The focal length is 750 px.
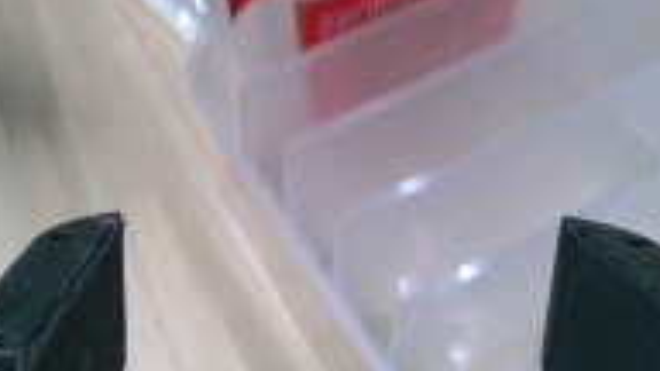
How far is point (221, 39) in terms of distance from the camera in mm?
198

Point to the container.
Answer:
[637, 121]

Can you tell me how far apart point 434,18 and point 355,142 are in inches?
1.87

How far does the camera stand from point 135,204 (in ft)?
0.83

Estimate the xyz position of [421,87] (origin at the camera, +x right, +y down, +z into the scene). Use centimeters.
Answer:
(2.3, -2.6, 20.1)

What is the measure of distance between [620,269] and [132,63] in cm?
24.1

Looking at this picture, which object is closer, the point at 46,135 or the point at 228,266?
the point at 228,266

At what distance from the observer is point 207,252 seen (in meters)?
0.24

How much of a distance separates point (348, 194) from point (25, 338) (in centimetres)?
14.7

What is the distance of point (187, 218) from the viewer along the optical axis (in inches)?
9.81

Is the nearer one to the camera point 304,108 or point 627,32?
point 304,108

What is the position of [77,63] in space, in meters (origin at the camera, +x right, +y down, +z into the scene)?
(-0.102, -0.049, 0.294)

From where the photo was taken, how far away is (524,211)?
23.7 cm

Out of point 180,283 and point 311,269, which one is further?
point 180,283

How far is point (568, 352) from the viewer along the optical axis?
98 millimetres

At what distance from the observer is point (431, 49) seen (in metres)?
0.23

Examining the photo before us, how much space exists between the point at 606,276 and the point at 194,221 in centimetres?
17.7

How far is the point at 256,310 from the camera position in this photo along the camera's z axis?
22.8 cm
